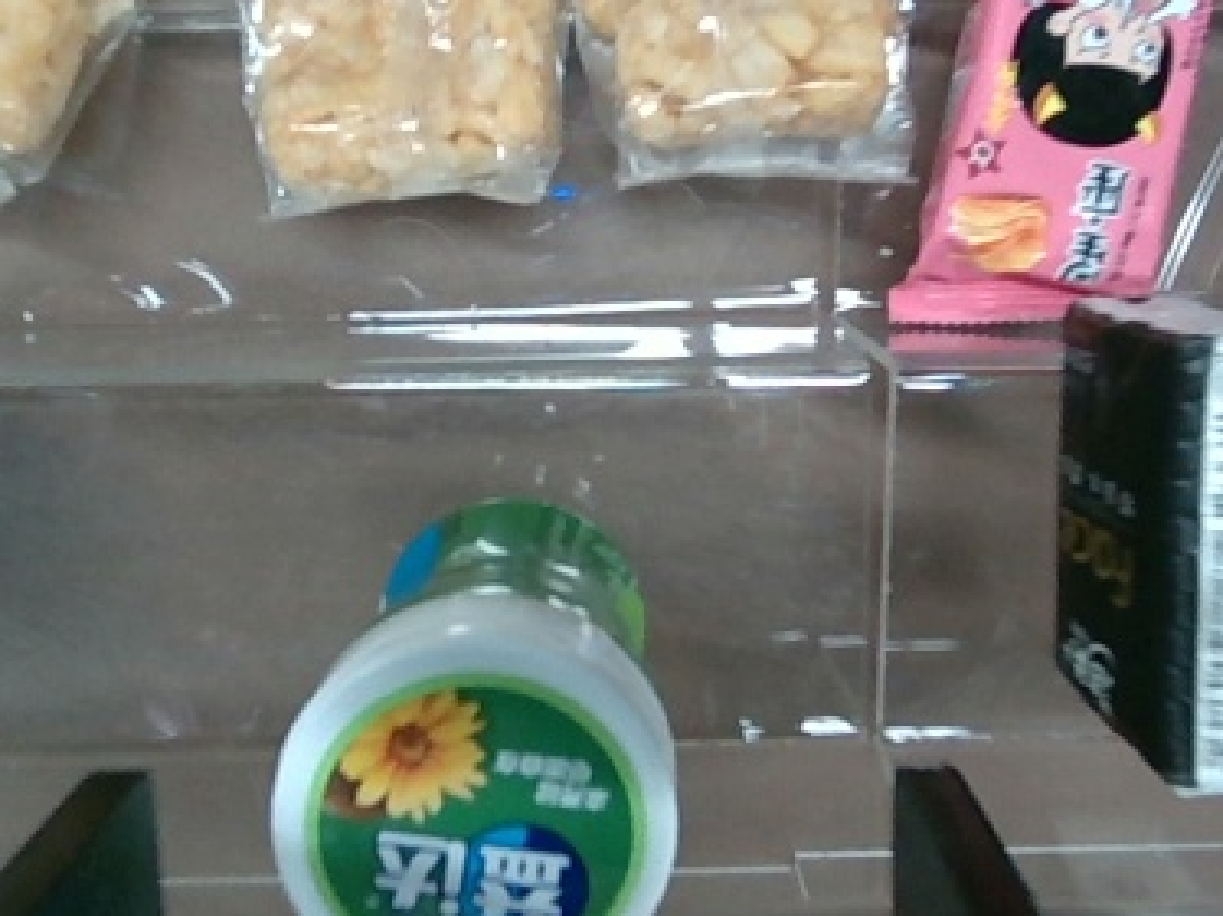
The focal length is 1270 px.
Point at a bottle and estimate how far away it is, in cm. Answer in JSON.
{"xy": [475, 773], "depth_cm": 16.8}
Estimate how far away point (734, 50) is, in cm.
27.0
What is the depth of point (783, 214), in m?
0.326
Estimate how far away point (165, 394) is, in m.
0.329
